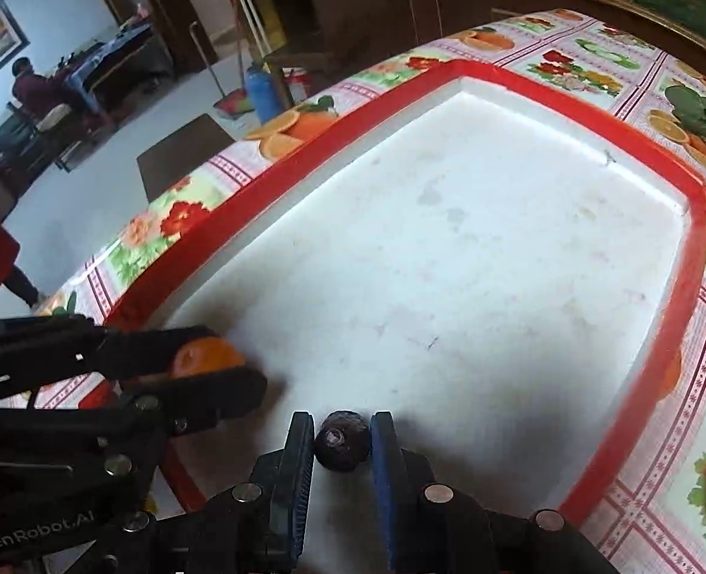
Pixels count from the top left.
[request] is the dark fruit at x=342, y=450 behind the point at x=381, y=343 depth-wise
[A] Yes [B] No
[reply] [B]
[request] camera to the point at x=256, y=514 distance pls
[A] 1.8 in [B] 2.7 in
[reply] [B]
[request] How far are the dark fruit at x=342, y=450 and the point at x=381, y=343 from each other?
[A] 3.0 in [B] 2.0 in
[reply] [B]
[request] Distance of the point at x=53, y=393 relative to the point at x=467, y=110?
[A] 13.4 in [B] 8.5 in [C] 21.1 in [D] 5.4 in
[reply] [A]
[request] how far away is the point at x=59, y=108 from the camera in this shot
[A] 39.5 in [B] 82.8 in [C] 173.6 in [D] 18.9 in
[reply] [B]
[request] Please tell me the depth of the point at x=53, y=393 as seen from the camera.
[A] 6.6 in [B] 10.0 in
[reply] [A]
